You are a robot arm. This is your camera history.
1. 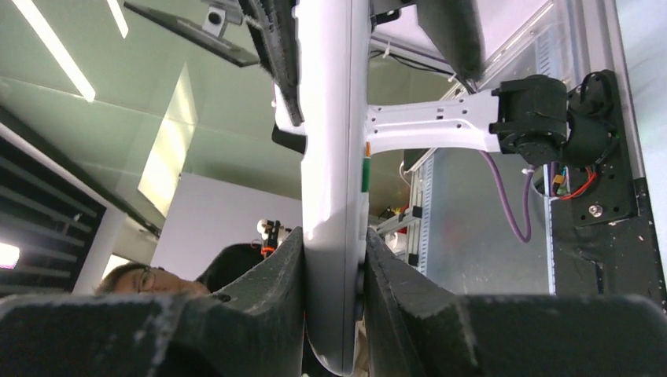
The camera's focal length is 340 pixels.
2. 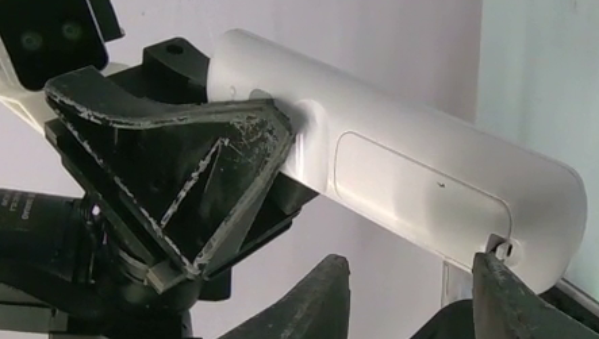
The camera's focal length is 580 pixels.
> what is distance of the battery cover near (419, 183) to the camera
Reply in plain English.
Looks like 0.171 m.
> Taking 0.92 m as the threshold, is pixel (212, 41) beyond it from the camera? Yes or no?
No
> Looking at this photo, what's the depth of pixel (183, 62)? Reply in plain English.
Approximately 0.278 m.
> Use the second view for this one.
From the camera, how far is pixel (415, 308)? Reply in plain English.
Somewhere near 0.778 m.
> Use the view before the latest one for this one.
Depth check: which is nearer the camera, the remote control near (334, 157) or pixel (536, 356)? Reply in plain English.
The nearer one is pixel (536, 356).
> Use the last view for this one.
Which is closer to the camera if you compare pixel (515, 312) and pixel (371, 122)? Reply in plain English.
The closer one is pixel (515, 312).
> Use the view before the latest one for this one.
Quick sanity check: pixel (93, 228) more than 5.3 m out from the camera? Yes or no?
No
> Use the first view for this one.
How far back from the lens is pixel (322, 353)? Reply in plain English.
That's 0.109 m.
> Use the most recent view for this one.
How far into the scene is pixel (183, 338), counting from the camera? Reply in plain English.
I'd say 0.350 m.
